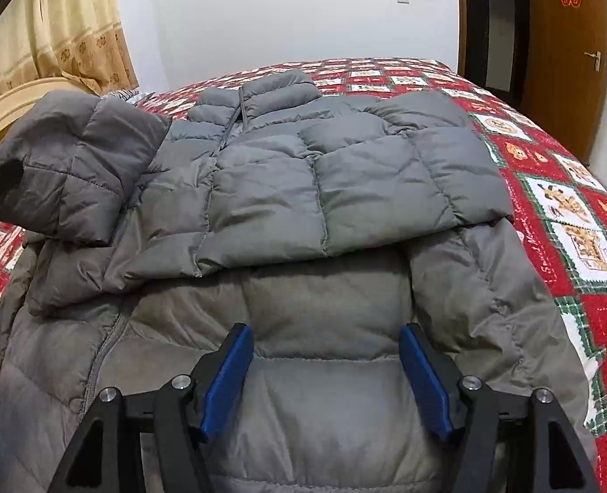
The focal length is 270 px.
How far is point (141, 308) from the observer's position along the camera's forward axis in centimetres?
12.7

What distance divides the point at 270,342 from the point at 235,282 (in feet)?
0.11

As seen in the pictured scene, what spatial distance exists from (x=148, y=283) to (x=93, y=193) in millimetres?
85

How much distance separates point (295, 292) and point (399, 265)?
4.8cm

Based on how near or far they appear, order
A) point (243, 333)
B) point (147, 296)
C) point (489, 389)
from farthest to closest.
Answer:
point (147, 296) > point (243, 333) > point (489, 389)

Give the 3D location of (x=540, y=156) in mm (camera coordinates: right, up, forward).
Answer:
(293, 119, 230)

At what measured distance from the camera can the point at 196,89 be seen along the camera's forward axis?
0.86 metres

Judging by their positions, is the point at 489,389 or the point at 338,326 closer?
the point at 489,389

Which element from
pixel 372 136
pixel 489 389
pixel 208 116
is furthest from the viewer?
pixel 208 116

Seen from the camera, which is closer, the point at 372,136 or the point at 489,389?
the point at 489,389

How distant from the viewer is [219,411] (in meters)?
0.07

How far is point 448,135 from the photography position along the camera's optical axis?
0.15 meters

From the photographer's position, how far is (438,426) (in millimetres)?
56

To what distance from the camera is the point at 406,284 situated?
112mm

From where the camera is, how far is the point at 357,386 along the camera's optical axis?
0.09 meters

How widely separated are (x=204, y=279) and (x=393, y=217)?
9.4 centimetres

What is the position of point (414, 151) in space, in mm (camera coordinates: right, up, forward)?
(64, 57, 143)

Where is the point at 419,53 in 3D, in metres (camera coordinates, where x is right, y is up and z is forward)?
(0.804, 1.425, 1.483)

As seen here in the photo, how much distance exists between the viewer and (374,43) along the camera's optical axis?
4.934ft

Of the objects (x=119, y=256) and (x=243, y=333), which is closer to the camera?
(x=243, y=333)

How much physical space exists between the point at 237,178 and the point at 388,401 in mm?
149

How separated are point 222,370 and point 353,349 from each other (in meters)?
0.05

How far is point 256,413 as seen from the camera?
83mm
